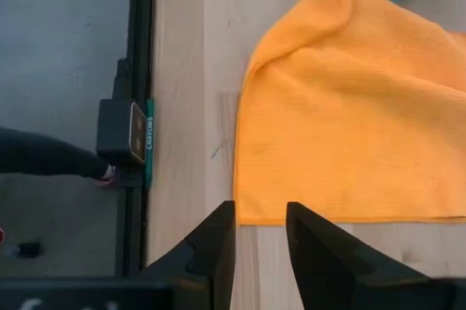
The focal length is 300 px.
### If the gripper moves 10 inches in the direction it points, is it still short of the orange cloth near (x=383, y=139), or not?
nope

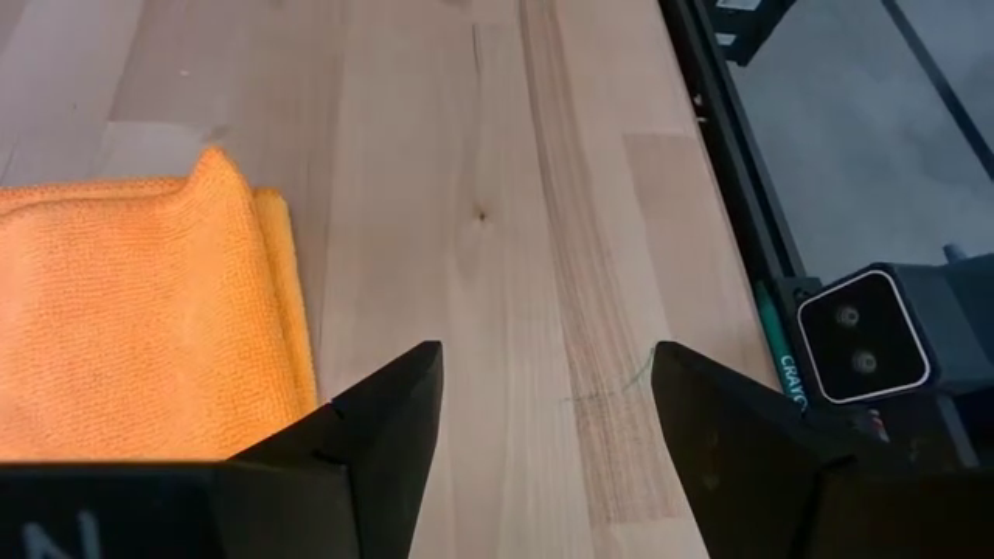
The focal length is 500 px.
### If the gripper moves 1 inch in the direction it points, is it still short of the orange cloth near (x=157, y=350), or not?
yep

